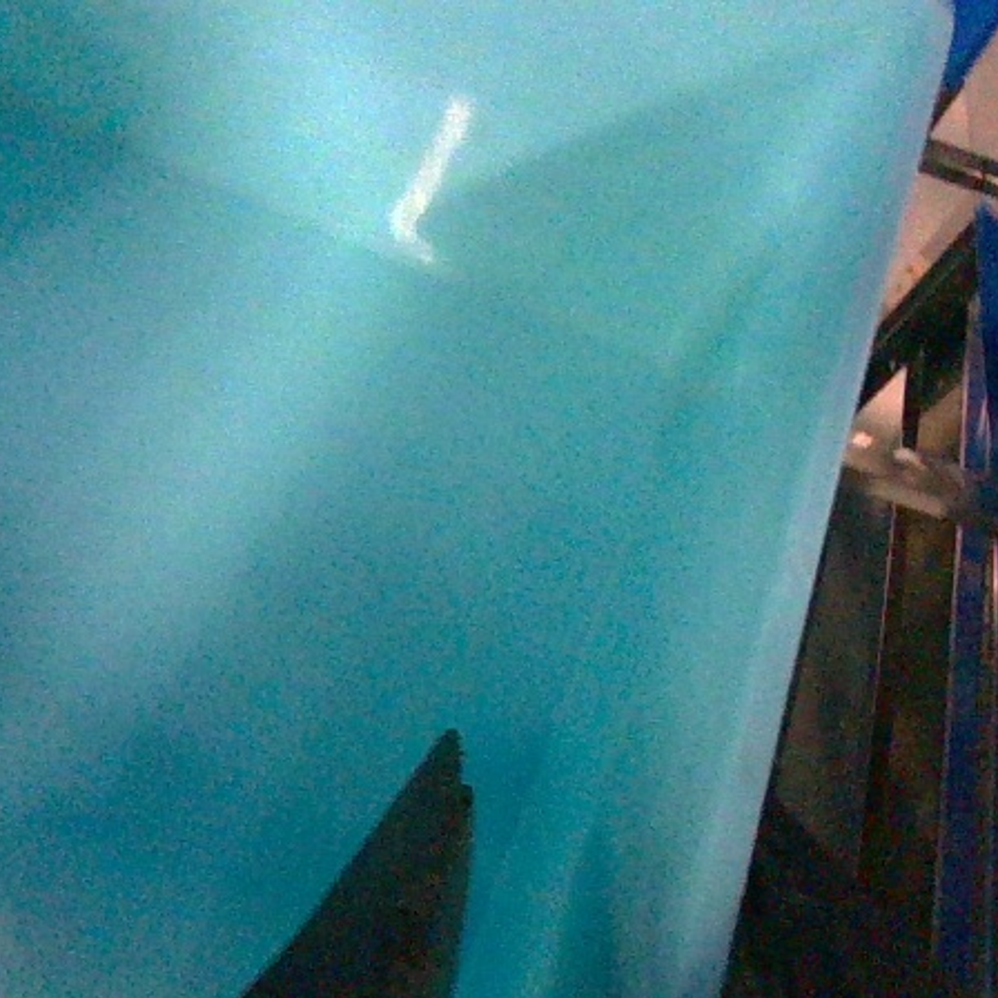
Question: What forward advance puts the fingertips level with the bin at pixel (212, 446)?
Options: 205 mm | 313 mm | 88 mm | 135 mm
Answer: 88 mm

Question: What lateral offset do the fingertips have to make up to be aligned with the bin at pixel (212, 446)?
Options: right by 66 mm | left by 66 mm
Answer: left by 66 mm

